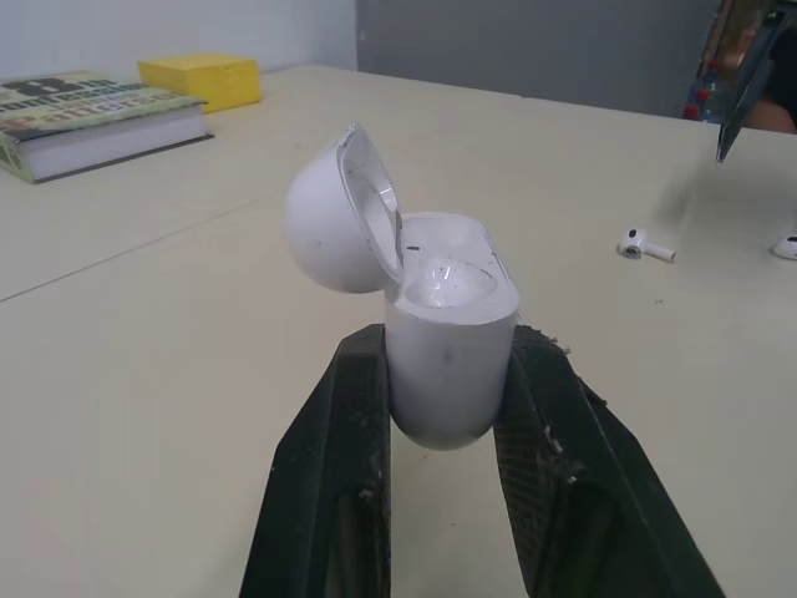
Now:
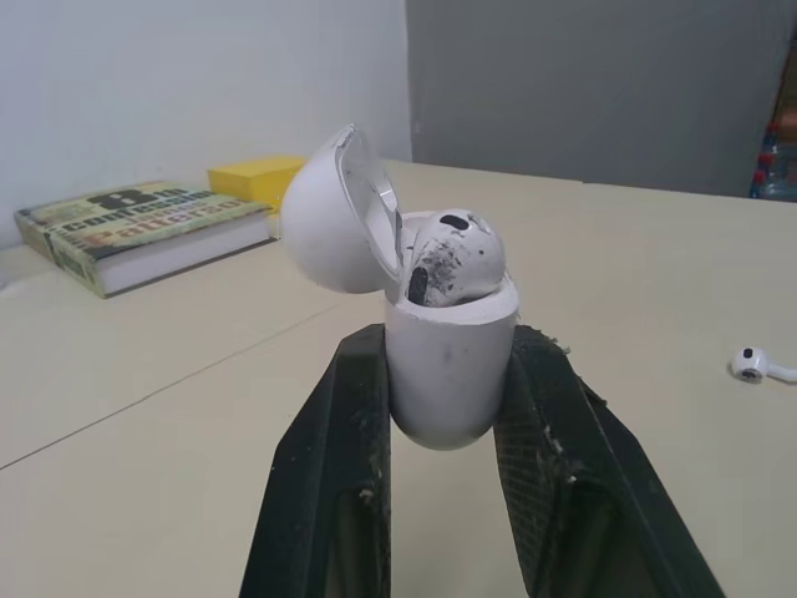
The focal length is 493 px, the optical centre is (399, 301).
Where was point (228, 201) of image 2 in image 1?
[162, 93]
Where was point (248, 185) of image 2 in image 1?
[183, 78]
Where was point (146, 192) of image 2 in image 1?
[69, 81]
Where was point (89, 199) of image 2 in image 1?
[3, 85]
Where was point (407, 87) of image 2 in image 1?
out of view
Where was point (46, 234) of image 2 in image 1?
out of view
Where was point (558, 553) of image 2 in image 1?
on the gripper
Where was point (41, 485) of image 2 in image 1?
out of view
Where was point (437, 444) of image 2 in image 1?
on the gripper
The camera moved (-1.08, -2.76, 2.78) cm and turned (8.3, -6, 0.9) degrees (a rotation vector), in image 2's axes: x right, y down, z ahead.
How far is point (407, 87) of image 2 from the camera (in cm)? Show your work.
Same point in image 1: out of view, so can't triangulate
Estimated depth ≈ 92.1 cm
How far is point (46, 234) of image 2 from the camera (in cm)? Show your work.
Same point in image 1: out of view, so can't triangulate
Estimated depth ≈ 45.2 cm
